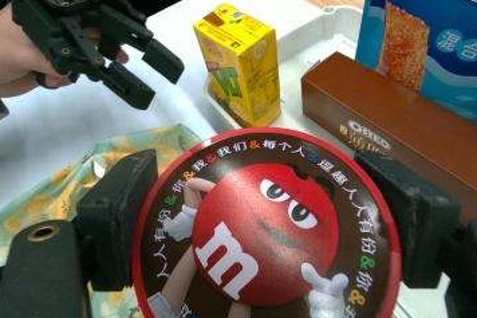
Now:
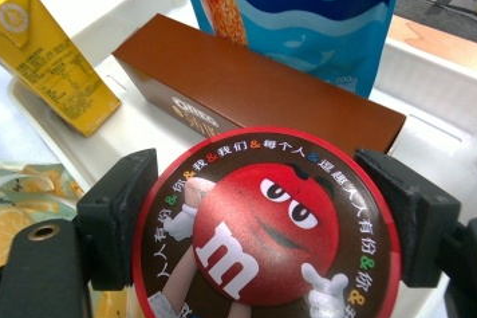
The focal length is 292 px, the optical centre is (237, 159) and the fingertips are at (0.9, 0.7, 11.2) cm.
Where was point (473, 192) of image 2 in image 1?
out of view
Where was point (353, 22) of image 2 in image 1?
out of view
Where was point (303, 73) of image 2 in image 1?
[464, 118]
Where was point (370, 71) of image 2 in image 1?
out of view
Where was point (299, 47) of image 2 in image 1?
[470, 101]
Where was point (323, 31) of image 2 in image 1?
out of view
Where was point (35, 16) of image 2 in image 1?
[269, 48]
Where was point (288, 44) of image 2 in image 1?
[460, 98]
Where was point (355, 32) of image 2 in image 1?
out of view
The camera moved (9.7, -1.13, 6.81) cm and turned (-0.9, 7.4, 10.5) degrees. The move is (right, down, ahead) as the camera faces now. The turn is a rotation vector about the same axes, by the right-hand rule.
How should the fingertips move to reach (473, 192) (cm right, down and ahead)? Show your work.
Same point in image 1: out of view, so can't triangulate
Depth: about 16.5 cm
Right of the camera: about 13.5 cm
Down from the camera: about 1.9 cm
From the fingertips = (right, down, depth) - fingertips = (13.5, 1.9, 16.5) - (0.9, 0.7, 11.2) = (12.6, 1.2, 5.3) cm
Is that point where the fingertips would close? no
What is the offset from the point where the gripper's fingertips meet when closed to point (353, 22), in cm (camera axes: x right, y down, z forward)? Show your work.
Same point in image 1: out of view, so can't triangulate
Depth: about 14.3 cm
Right of the camera = (x - centre x) * depth / focal length = (353 - 237) * 14.3 / 292 = 5.7 cm
Down from the camera = (y - centre y) * depth / focal length = (22 - 159) * 14.3 / 292 = -6.7 cm
From the fingertips = (right, down, depth) - fingertips = (5.7, -6.7, 14.3) - (0.9, 0.7, 11.2) = (4.8, -7.4, 3.1) cm
Is that point where the fingertips would close? no
